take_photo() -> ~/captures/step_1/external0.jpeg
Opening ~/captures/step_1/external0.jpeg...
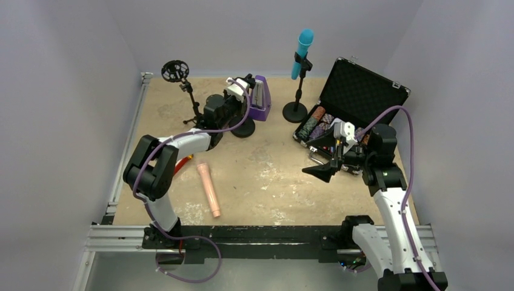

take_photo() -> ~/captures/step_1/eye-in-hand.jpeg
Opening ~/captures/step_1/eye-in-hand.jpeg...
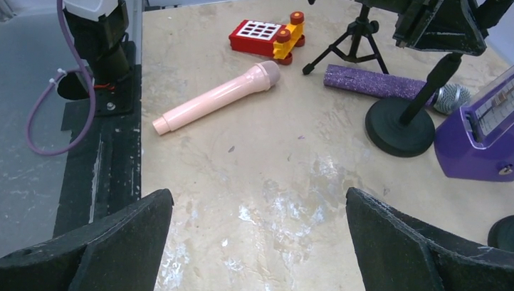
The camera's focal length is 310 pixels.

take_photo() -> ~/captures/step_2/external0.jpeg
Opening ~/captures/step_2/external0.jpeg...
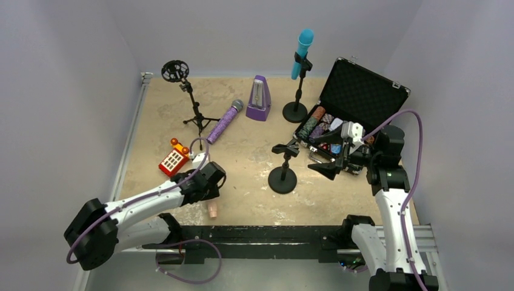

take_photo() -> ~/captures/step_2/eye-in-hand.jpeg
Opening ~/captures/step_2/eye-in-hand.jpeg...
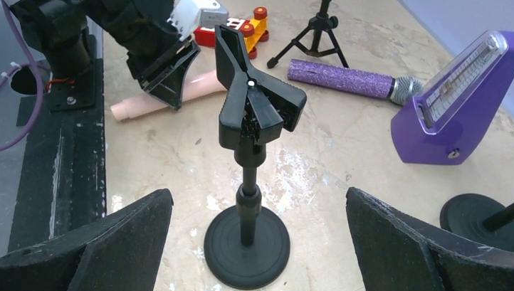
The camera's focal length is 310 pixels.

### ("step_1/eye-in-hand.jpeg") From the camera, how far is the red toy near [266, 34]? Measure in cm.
Its depth is about 59.3 cm.

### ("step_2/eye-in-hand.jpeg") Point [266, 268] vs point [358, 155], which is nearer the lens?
The closer one is point [266, 268].

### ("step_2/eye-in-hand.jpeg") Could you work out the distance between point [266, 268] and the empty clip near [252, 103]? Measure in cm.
I'd say 25.7 cm.

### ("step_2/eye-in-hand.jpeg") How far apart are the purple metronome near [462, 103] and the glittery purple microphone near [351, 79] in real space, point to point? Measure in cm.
Close to 18.8 cm.

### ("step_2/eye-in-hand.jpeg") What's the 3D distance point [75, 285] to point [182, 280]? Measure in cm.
Best guess: 32.7 cm.

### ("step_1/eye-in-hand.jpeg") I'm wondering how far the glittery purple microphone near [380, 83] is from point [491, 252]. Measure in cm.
I get 49.1 cm.

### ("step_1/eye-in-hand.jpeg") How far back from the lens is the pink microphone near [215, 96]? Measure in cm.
51.2 cm from the camera.

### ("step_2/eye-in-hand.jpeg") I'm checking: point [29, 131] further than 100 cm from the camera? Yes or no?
no

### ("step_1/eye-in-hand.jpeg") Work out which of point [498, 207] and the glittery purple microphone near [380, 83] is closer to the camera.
I'd say point [498, 207].

